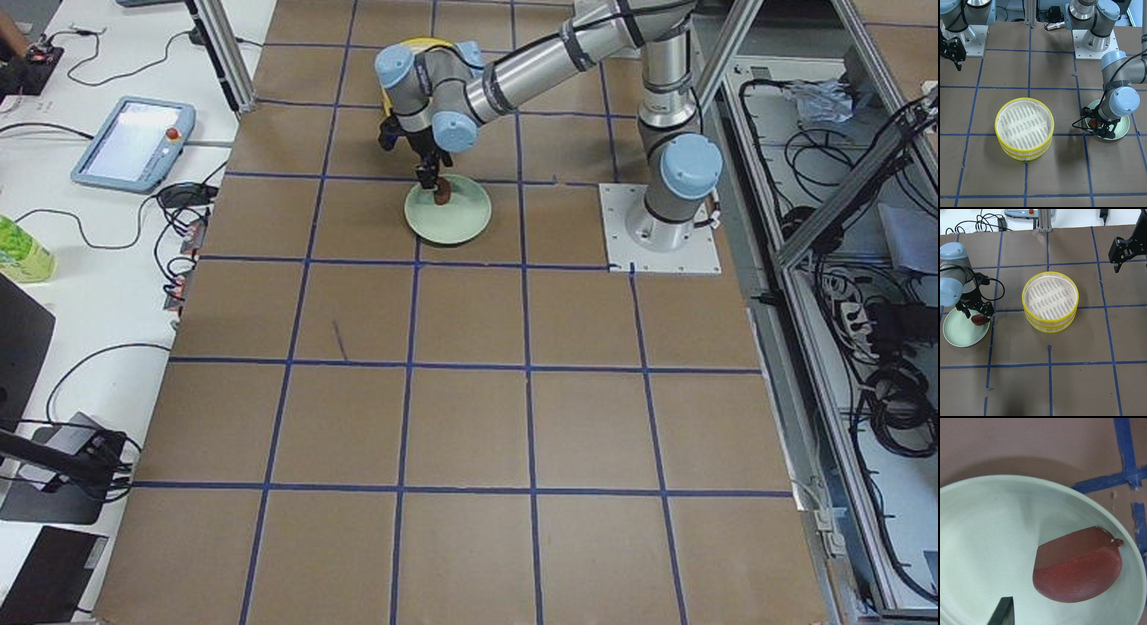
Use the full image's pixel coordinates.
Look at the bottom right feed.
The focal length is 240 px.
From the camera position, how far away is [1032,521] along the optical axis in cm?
18.2

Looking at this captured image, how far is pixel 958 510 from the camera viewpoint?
177 millimetres

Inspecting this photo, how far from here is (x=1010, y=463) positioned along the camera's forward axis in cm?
16.8

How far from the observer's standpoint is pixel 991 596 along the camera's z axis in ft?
0.709

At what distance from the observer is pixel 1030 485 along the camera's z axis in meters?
0.156

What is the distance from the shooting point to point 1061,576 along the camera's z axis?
15.4 centimetres

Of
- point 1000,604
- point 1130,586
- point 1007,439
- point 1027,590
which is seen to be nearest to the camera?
point 1000,604

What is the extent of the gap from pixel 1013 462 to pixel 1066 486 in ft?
0.133

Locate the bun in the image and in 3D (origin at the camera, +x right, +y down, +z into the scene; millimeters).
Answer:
(1076, 571), at (21, 32, 151)

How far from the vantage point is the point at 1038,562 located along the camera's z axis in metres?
0.171

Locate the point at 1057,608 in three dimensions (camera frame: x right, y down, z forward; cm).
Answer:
(1.3, 7.9, 21.8)

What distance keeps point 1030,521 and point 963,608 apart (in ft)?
0.355

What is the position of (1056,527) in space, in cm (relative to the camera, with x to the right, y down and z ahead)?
(1.0, 0.5, 18.2)

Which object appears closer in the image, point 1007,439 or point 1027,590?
point 1007,439

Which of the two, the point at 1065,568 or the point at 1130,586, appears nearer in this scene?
the point at 1065,568

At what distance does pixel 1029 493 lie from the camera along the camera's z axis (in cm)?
16.6

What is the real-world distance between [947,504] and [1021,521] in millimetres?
52

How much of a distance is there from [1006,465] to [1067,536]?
0.221 ft
